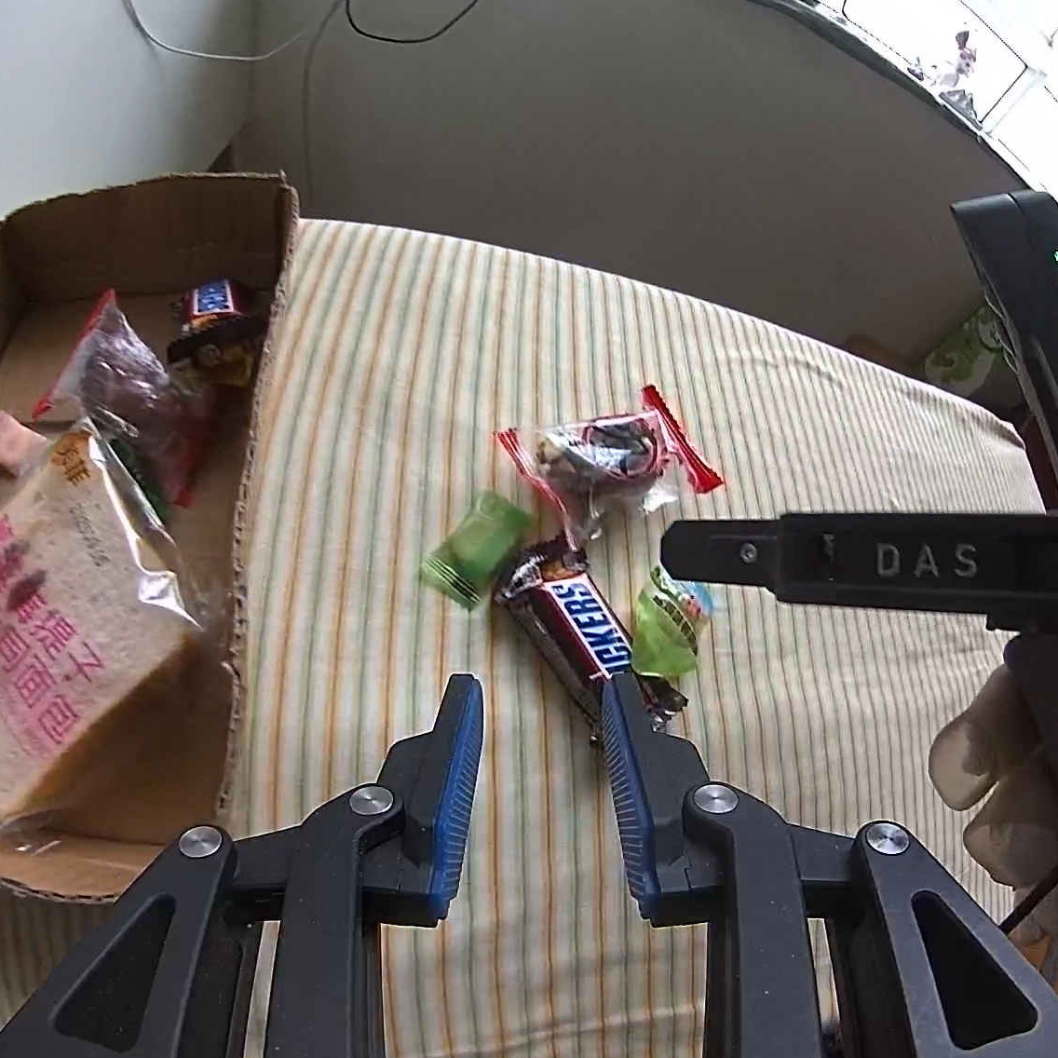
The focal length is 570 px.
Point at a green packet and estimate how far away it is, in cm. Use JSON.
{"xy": [478, 549], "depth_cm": 20.6}
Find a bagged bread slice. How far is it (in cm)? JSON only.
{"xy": [85, 641], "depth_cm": 11.5}
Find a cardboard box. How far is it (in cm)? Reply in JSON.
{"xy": [100, 237], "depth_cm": 17.0}
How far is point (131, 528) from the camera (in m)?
0.13
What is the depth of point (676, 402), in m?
0.27
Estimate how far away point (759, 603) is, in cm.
23.9
